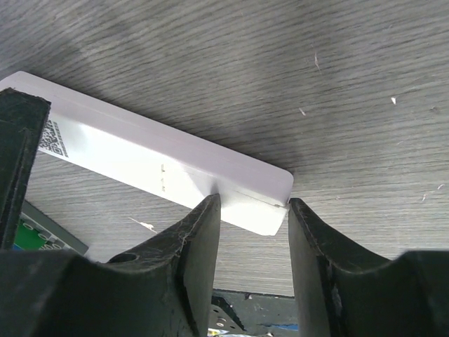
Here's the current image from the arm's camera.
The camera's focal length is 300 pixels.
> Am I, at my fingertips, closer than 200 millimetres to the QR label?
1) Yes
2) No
1
